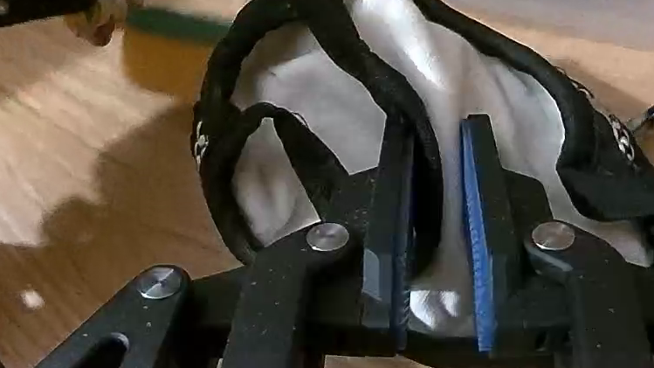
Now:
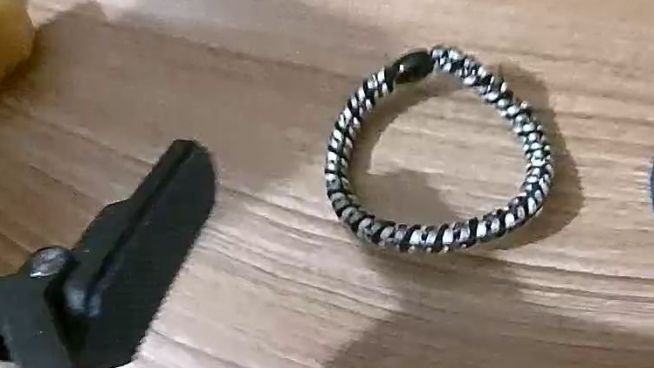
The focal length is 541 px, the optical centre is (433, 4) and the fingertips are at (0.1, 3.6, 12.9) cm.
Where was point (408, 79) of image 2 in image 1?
out of view
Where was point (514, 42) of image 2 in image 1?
out of view
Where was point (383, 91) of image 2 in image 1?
[641, 132]
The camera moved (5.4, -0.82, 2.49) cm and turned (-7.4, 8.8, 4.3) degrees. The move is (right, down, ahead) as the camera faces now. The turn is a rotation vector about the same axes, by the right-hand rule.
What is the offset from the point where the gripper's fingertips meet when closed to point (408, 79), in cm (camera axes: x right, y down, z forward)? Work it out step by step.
In image 1: out of view, so can't triangulate
Estimated depth ≈ 14.5 cm
Right of the camera = (x - centre x) * depth / focal length = (408 - 433) * 14.5 / 541 = -0.7 cm
Down from the camera = (y - centre y) * depth / focal length = (79 - 4) * 14.5 / 541 = 2.0 cm
Offset = (right, down, depth) - fingertips = (-0.7, 2.0, 14.5) - (0.1, 3.6, 12.9) = (-0.8, -1.6, 1.6) cm
Between the fingers? no
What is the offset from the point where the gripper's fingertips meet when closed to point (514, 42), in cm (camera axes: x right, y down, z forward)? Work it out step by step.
In image 1: out of view, so can't triangulate
Estimated depth ≈ 16.4 cm
Right of the camera = (x - centre x) * depth / focal length = (514 - 433) * 16.4 / 541 = 2.5 cm
Down from the camera = (y - centre y) * depth / focal length = (42 - 4) * 16.4 / 541 = 1.2 cm
Offset = (right, down, depth) - fingertips = (2.5, 1.2, 16.4) - (0.1, 3.6, 12.9) = (2.4, -2.4, 3.5) cm
Between the fingers? no
